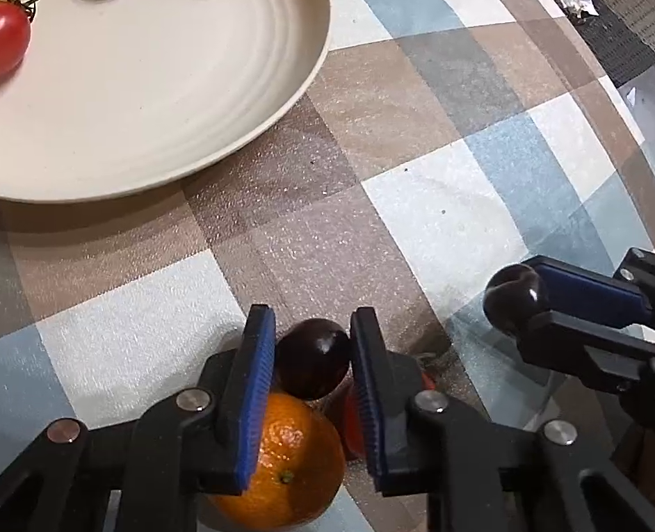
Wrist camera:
Find the distance between point [316, 85] and the camera. (in inches)
7.7 inches
At which pixel can you see a dark plum, and how far away, in inches?
[317, 361], 5.1 inches
How far is the cream plate at [129, 107] from where the picture was taken in inches?
6.2 inches
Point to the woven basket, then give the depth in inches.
woven basket not found
How far does point [306, 512] sit from point [608, 413] in inches?
8.2 inches
